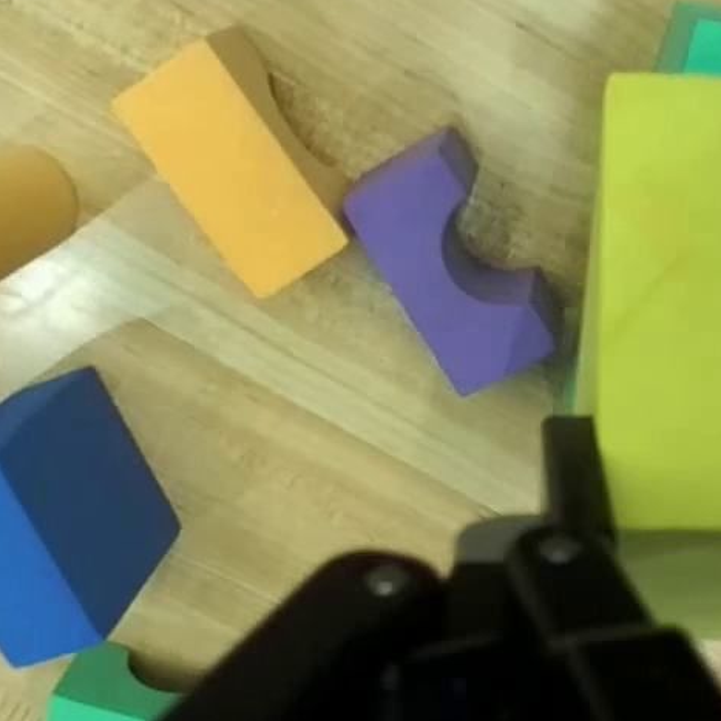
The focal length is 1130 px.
To line the yellow block seen at (258, 189) up vertically with the purple block seen at (485, 312) in the picture, must the yellow block seen at (258, 189) slide to the right? Format: JSON Answer: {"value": "yes"}
If one person said the purple block seen at (485, 312) is left of the yellow block seen at (258, 189) and another said the yellow block seen at (258, 189) is left of the purple block seen at (485, 312), which claim would be right, the second claim or the first claim? Format: JSON Answer: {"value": "the second claim"}
